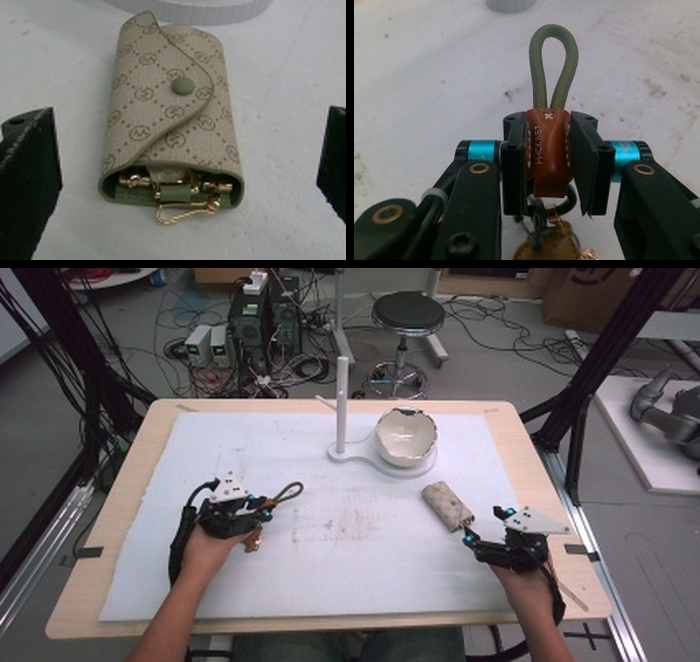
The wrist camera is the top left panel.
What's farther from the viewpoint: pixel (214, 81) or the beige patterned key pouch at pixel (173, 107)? pixel (214, 81)
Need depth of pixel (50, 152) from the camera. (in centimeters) 10.2 centimeters
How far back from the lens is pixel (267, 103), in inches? 8.6 inches
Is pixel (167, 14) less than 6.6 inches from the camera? no
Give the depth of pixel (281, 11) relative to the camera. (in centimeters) 30.2 centimeters
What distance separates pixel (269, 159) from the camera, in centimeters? 19.0 centimeters
